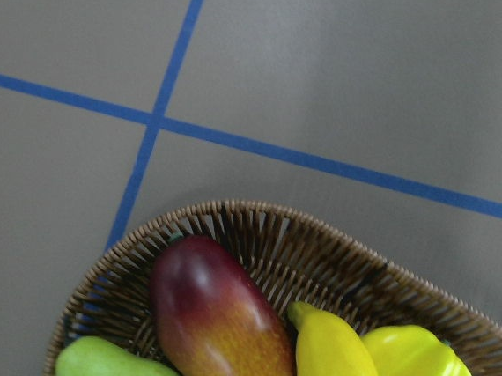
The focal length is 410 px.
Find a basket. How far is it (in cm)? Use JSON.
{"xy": [297, 257], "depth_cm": 24.8}
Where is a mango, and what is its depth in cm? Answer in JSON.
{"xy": [218, 327], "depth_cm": 20.8}
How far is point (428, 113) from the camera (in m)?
0.280
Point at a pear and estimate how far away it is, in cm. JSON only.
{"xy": [90, 356], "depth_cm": 21.0}
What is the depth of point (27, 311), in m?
0.287
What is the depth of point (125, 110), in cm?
30.2
